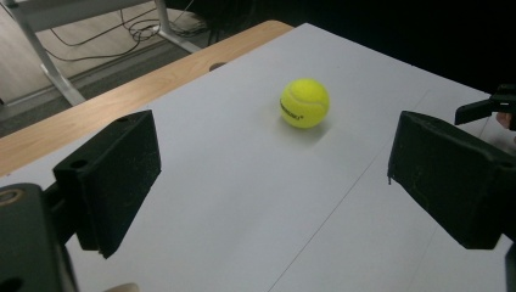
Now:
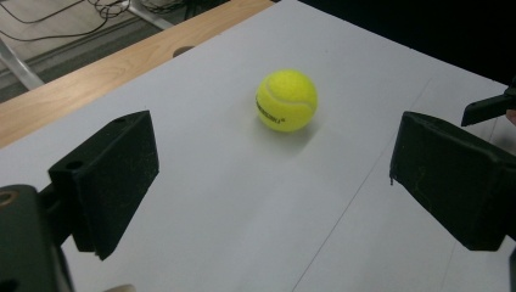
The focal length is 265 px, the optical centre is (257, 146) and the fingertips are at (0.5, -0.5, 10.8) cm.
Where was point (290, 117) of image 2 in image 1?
[307, 114]
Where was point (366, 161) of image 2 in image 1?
[369, 154]
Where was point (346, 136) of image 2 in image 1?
[353, 133]
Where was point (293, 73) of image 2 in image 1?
[311, 80]
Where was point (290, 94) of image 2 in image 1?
[308, 96]
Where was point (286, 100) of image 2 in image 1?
[305, 101]
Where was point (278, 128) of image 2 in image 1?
[297, 125]
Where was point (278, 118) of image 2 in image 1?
[297, 115]
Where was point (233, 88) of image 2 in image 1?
[260, 94]
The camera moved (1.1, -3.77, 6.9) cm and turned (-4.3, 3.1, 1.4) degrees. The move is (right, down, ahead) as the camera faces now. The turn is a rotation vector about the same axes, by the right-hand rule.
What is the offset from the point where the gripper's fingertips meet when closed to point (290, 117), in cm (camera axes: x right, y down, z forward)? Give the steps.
In image 1: (307, 114)
Lens distortion: small
Without the rotation = (307, 114) rotated by (4.3, -3.1, -1.4) degrees = (292, 93)
Shift in y = 93 - 117 = -24 px
Pixels from centre = 93 - 146 = -53 px
Depth = (focal length × move down - pixels from centre × move ahead) / shift = (265 × (-3.77) - (-53) × 6.9) / (-24) = (-999.05 - (-365.7)) / (-24) = -633.35 / (-24) = 26.4 cm
Right of the camera = (x - centre x) × depth / focal length = (290 - 257) × 26.4 / 265 = 3.3 cm
Down from the camera = (y - centre y) × depth / focal length = (117 - 146) × 26.4 / 265 = -2.9 cm
Offset = (right, down, depth) - fingertips = (3.3, -2.9, 26.4) - (0.5, -0.5, 10.8) = (2.8, -2.4, 15.6) cm
Is that point where the fingertips would close? no
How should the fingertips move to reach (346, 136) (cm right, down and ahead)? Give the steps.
In image 1: (353, 133)
Lens distortion: small
Without the rotation = (353, 133) rotated by (4.3, -3.1, -1.4) degrees = (337, 111)
Shift in y = 111 - 136 = -25 px
Pixels from centre = 111 - 146 = -35 px
Depth = (focal length × move down - pixels from centre × move ahead) / shift = (265 × (-3.77) - (-35) × 6.9) / (-25) = (-999.05 - (-241.5)) / (-25) = -757.55 / (-25) = 30.3 cm
Right of the camera = (x - centre x) × depth / focal length = (346 - 257) × 30.3 / 265 = 10.2 cm
Down from the camera = (y - centre y) × depth / focal length = (136 - 146) × 30.3 / 265 = -1.1 cm
Offset = (right, down, depth) - fingertips = (10.2, -1.1, 30.3) - (0.5, -0.5, 10.8) = (9.7, -0.6, 19.5) cm
Is that point where the fingertips would close? no
